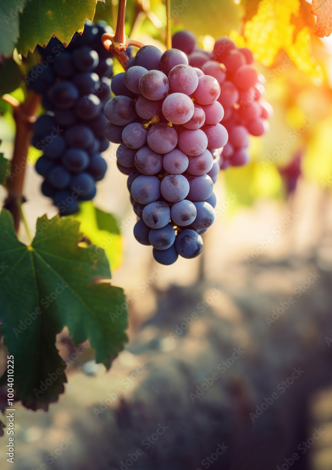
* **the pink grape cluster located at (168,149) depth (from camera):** 28.1 centimetres
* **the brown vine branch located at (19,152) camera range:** 39.6 centimetres
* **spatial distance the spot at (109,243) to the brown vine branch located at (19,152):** 12.9 centimetres
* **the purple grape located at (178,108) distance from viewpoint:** 26.8 centimetres
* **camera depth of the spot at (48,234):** 34.8 centimetres
